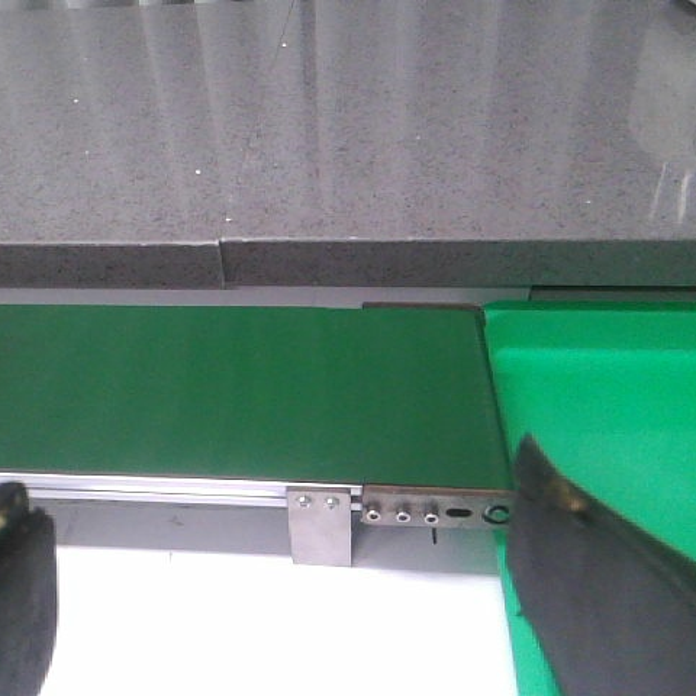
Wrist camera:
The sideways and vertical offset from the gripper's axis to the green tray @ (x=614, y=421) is 9.0 in to the right and 6.0 in down.
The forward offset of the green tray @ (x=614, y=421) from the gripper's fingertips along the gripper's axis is 13.0 in.
